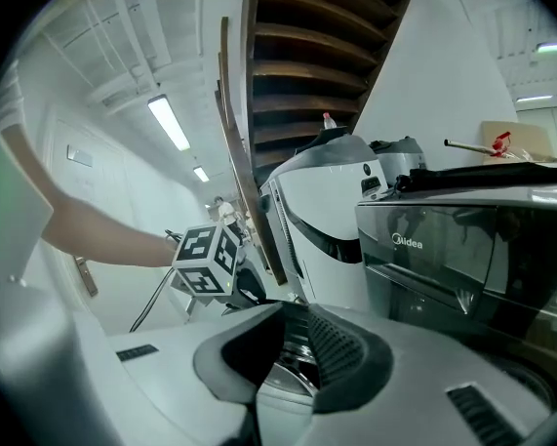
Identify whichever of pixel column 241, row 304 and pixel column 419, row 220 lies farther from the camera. pixel column 241, row 304
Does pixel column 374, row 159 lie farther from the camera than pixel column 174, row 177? No.
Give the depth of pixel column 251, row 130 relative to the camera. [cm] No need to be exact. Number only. 118
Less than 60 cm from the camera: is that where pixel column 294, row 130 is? No.
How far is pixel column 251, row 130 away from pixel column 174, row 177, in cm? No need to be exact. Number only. 286
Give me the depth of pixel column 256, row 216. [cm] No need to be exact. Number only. 162
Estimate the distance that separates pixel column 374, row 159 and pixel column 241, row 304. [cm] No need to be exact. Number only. 76
